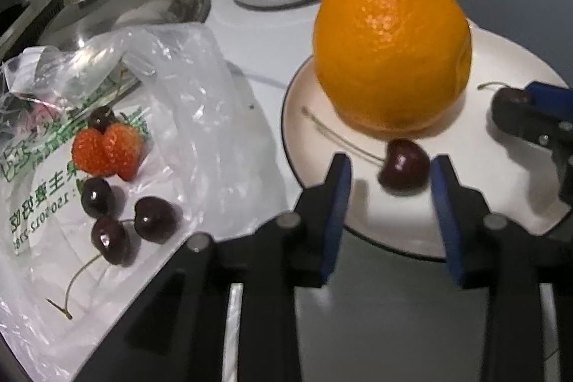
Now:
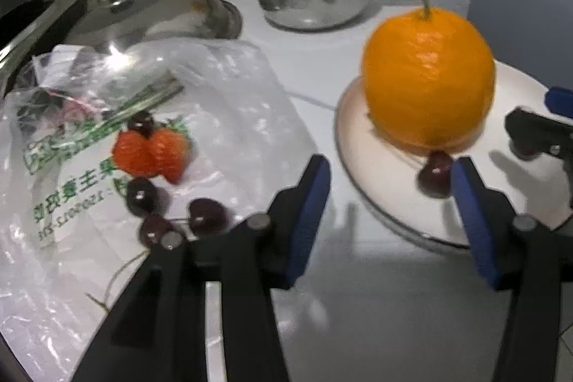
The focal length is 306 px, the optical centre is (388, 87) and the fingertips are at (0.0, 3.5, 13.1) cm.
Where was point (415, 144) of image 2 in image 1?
[375, 128]
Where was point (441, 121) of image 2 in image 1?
[402, 98]
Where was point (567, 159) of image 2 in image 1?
[555, 149]
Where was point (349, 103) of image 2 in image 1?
[302, 82]
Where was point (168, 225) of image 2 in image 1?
[118, 226]
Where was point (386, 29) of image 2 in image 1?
out of view
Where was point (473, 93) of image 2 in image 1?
[439, 62]
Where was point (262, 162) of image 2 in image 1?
[199, 156]
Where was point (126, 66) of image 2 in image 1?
[84, 61]
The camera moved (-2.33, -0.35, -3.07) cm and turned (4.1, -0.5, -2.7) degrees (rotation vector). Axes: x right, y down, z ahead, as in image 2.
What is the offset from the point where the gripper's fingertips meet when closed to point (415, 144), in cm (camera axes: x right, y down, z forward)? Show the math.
In image 1: (375, 128)
Lens distortion: small
Without the rotation = (375, 128) rotated by (-4.1, 0.5, 2.7) degrees = (375, 150)
Disparity in x = 375 − 415 = -40 px
Pixels from centre = 375 − 388 = -13 px
Depth = (focal length × move right − pixels from centre × move ahead) / disparity = (306 × (-2.33) − (-13) × (-3.07)) / (-40) = (-712.98 − 39.91) / (-40) = -752.89 / (-40) = 18.8 cm
Right of the camera = (x − centre x) × depth / focal length = (415 − 388) × 18.8 / 306 = 1.7 cm
Down from the camera = (y − centre y) × depth / focal length = (144 − 87) × 18.8 / 306 = 3.5 cm
From the fingertips = (right, down, depth) − fingertips = (1.7, 3.5, 18.8) − (0.0, 3.5, 13.1) = (1.7, 0.0, 5.7) cm
Between the fingers? no
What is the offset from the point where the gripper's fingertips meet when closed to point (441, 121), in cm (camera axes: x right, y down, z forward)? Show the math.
In image 1: (402, 98)
Lens distortion: small
Without the rotation = (402, 98) rotated by (-4.1, 0.5, 2.7) degrees = (404, 121)
Disparity in x = 404 − 441 = -37 px
Pixels from centre = 404 − 388 = 16 px
Depth = (focal length × move right − pixels from centre × move ahead) / disparity = (306 × (-2.33) − 16 × (-3.07)) / (-37) = (-712.98 − (-49.12)) / (-37) = -663.86 / (-37) = 17.9 cm
Right of the camera = (x − centre x) × depth / focal length = (441 − 388) × 17.9 / 306 = 3.1 cm
Down from the camera = (y − centre y) × depth / focal length = (121 − 87) × 17.9 / 306 = 2.0 cm
From the fingertips = (right, down, depth) − fingertips = (3.1, 2.0, 17.9) − (0.0, 3.5, 13.1) = (3.1, -1.5, 4.8) cm
Between the fingers? no
